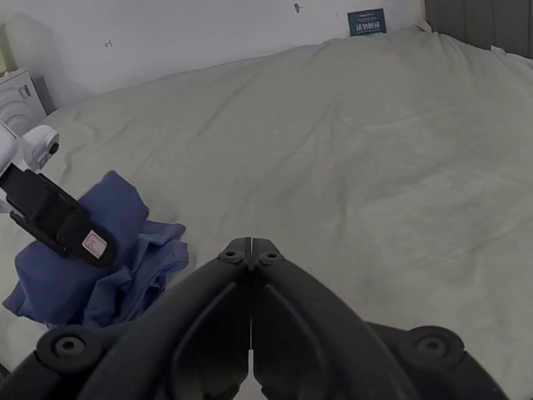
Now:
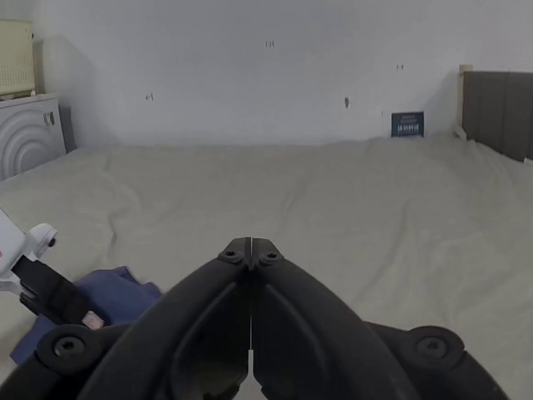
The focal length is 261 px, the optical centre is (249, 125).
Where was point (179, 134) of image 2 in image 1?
[143, 72]
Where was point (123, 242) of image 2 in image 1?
[77, 170]
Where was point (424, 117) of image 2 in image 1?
[384, 14]
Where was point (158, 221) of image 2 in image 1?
[105, 148]
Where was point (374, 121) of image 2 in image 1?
[330, 23]
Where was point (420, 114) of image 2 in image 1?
[379, 11]
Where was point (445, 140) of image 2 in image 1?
[406, 34]
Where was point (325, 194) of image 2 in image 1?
[258, 95]
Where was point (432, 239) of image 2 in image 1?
[356, 126]
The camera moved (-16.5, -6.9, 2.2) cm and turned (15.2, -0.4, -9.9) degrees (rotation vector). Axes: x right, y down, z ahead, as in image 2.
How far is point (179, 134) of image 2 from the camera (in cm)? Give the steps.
In image 1: (143, 72)
Lens distortion: too large to triangulate
Depth by eye ≈ 130.1 cm
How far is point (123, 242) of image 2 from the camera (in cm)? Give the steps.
In image 1: (77, 170)
Lens distortion: too large to triangulate
Depth by eye ≈ 45.5 cm
